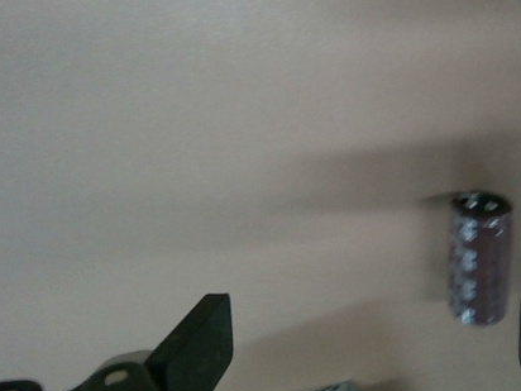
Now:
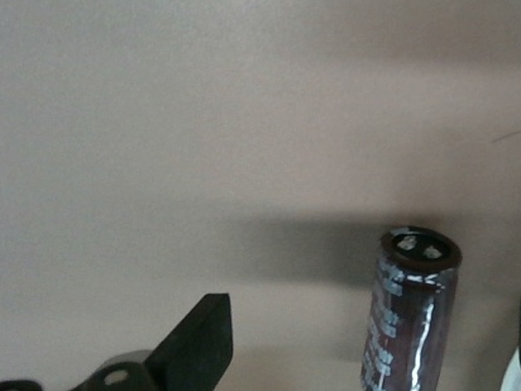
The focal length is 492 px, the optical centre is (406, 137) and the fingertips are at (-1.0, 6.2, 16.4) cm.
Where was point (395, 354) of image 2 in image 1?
[475, 282]
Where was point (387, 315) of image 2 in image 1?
[465, 255]
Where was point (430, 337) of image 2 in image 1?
[498, 267]
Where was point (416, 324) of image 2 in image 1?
[487, 259]
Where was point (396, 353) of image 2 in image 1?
[476, 281]
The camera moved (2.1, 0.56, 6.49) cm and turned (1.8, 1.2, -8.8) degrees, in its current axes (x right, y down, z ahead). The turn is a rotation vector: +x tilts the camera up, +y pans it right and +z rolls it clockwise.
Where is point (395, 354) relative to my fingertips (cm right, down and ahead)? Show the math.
In image 1: (475, 282)
Lens distortion: small
Without the rotation = (475, 282) rotated by (-1.8, -1.2, 8.8) degrees = (441, 307)
Parallax in y = 307 − 354 = -47 px
Pixels from centre = 307 − 137 = 170 px
Depth = (focal length × move down − pixels from centre × move ahead) / parallax = (492 × 0.56 − 170 × 6.49) / (-47) = (275.52 − 1103.3) / (-47) = -827.78 / (-47) = 17.6 cm
Right of the camera = (x − centre x) × depth / focal length = (395 − 406) × 17.6 / 492 = -0.4 cm
Down from the camera = (y − centre y) × depth / focal length = (354 − 137) × 17.6 / 492 = 7.8 cm
From the fingertips = (right, down, depth) − fingertips = (-0.4, 7.8, 17.6) − (-1.0, 6.2, 16.4) = (0.6, 1.6, 1.2) cm
Between the fingers? maybe
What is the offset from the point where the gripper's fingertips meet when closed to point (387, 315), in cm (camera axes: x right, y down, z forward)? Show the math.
In image 1: (465, 255)
Lens distortion: small
Without the rotation = (465, 255) rotated by (-1.8, -1.2, 8.8) degrees = (435, 278)
Parallax in x = 435 − 387 = 48 px
Pixels from centre = 435 − 406 = 29 px
Depth = (focal length × move right − pixels from centre × move ahead) / parallax = (492 × 2.1 − 29 × 6.49) / 48 = (1033.2 − 188.21) / 48 = 844.99 / 48 = 17.6 cm
Right of the camera = (x − centre x) × depth / focal length = (387 − 406) × 17.6 / 492 = -0.7 cm
Down from the camera = (y − centre y) × depth / focal length = (315 − 137) × 17.6 / 492 = 6.4 cm
From the fingertips = (right, down, depth) − fingertips = (-0.7, 6.4, 17.6) − (-1.0, 6.2, 16.4) = (0.3, 0.2, 1.2) cm
Between the fingers? maybe
